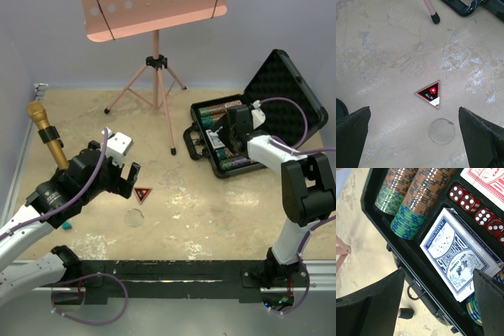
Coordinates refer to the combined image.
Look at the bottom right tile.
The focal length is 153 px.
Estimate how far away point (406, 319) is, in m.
0.280
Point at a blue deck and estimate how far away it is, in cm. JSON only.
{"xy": [460, 253], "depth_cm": 16.8}
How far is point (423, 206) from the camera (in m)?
0.186
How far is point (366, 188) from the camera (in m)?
0.221
